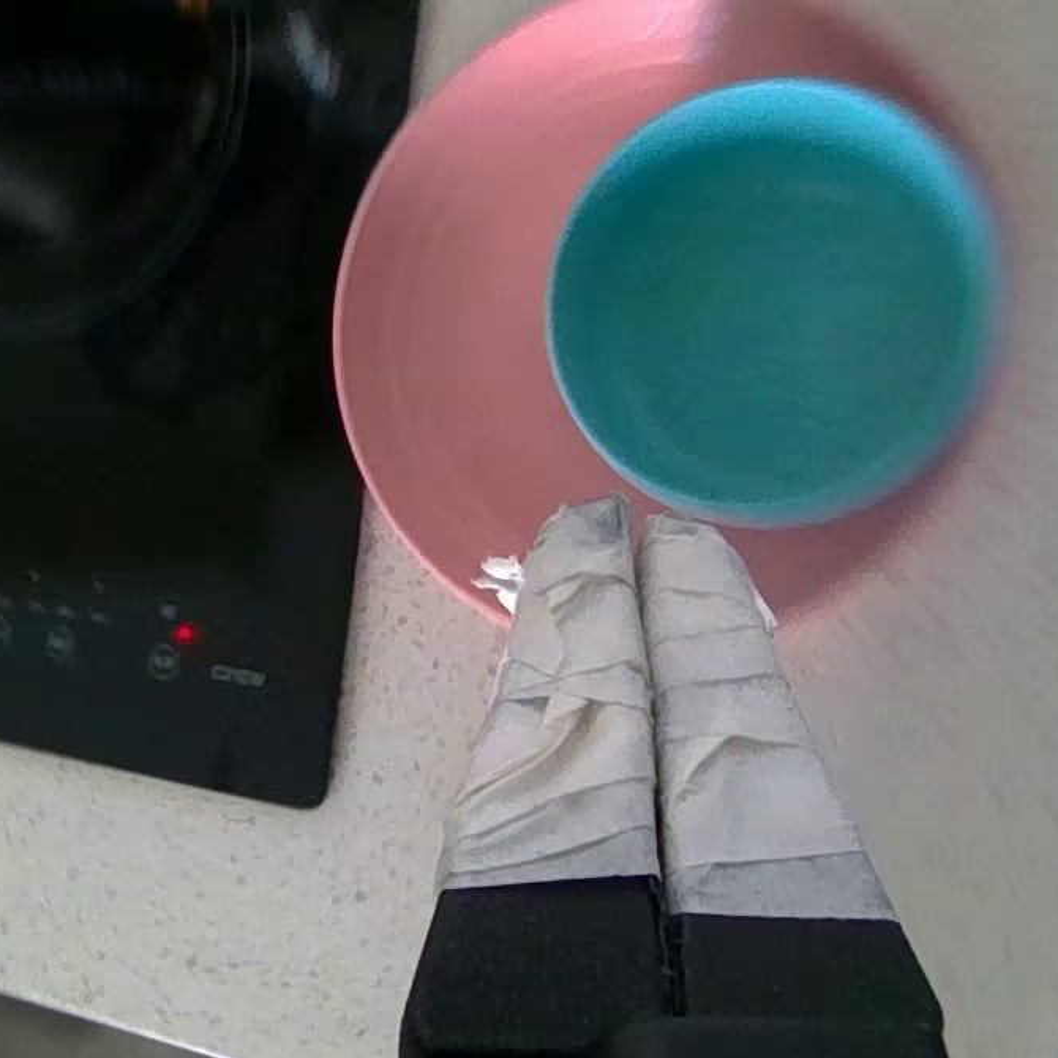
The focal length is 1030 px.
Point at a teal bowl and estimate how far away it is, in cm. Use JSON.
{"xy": [777, 255], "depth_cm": 30.9}
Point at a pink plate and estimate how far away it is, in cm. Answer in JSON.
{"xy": [468, 444], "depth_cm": 33.5}
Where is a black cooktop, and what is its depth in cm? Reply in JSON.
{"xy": [26, 360], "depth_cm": 39.5}
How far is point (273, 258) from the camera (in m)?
0.363
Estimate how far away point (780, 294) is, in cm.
31.0
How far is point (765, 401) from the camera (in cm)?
31.0
